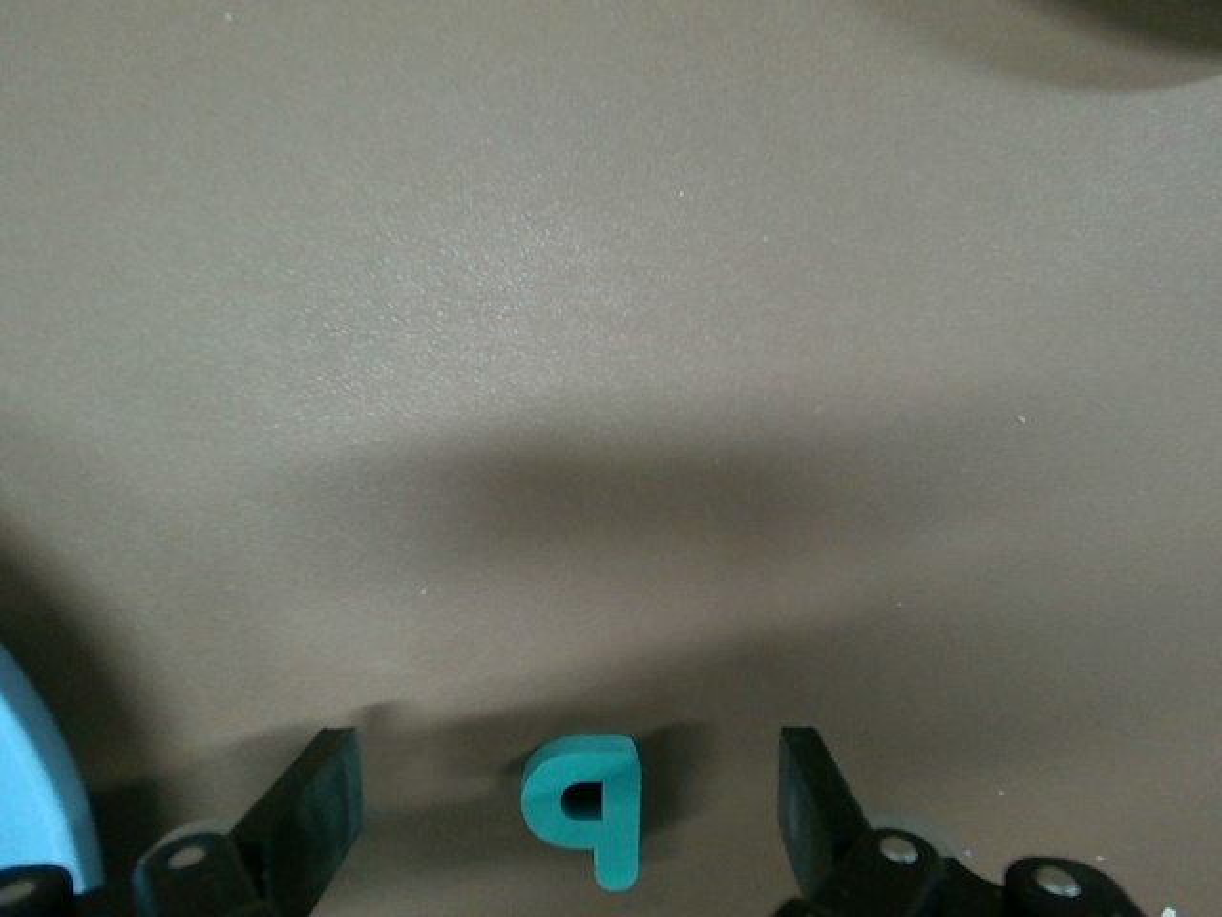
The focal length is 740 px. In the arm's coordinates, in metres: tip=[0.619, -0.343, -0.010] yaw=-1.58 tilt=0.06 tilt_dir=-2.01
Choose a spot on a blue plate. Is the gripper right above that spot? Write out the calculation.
Blue plate: at (29, 784)
Spot straight below the gripper: (570, 746)
Error right in the image ≈ -0.095 m
Error up in the image ≈ 0.012 m (measured parallel to the ground, though from here the point appears below the landing spot)
Image right, in the arm's axes = (cos(yaw), sin(yaw)) = (cos(-1.58), sin(-1.58)) = (-0.009, -1.000)
Image up, in the arm's axes = (-sin(yaw), cos(yaw)) = (1.000, -0.009)
Move = error right * image right + error up * image up = -0.095 * (-0.009, -1.000) + 0.012 * (1.000, -0.009) = (0.013, 0.095) m
Goal = tip + move = (0.619, -0.343) + (0.013, 0.095) = (0.632, -0.248) m
Length of the move = sqrt(0.013^2 + 0.095^2) = 0.096 m
Lined up (within 0.02 m)? 0.096 >= 0.02, so no
